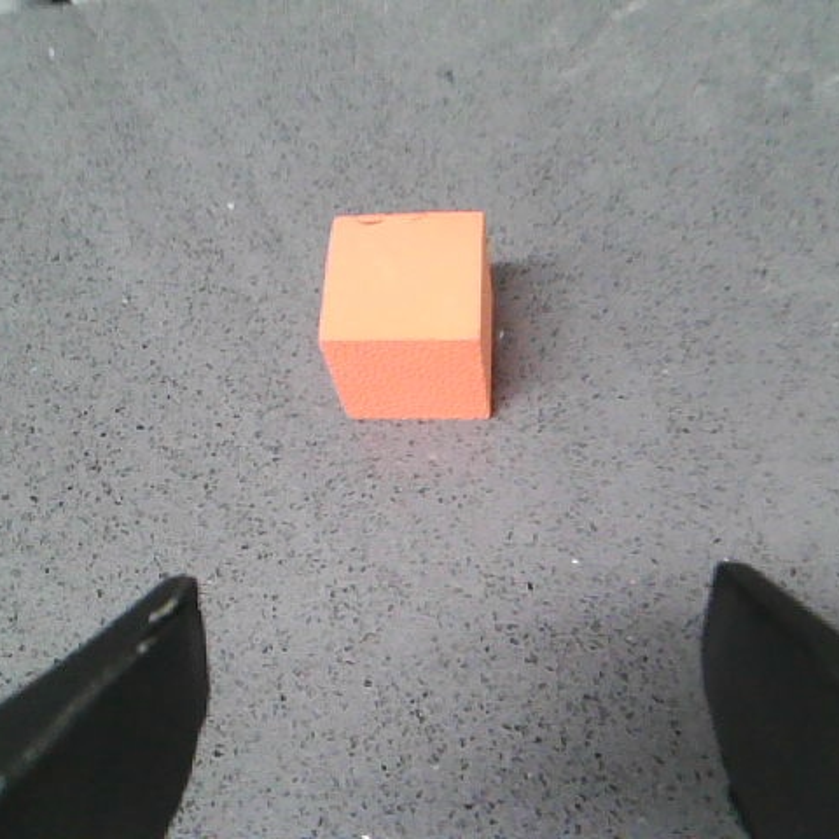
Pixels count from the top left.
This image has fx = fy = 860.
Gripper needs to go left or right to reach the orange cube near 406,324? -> Left.
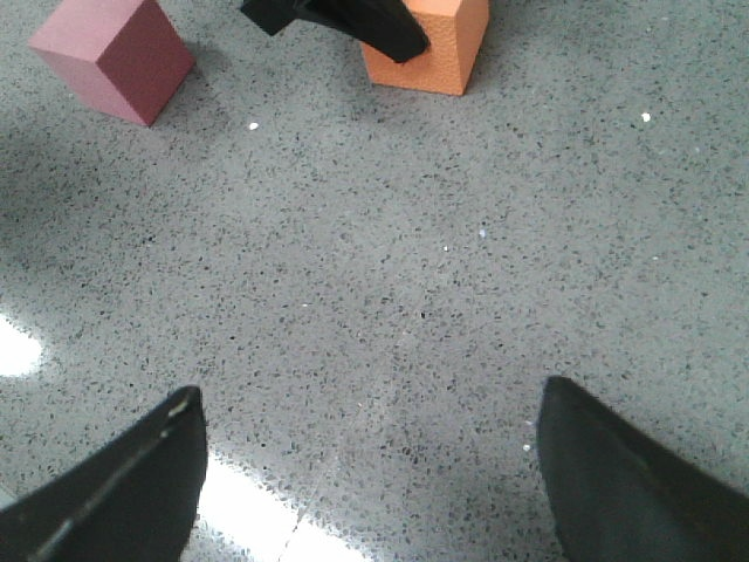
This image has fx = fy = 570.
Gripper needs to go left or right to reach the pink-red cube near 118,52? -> Left.
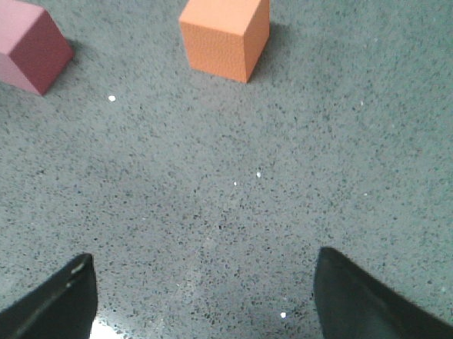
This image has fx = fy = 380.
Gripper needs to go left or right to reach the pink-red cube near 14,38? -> Left.
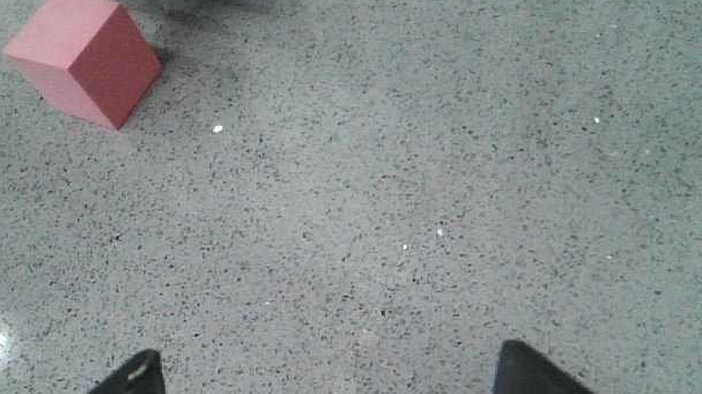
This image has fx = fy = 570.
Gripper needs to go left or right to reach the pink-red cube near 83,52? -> Left.
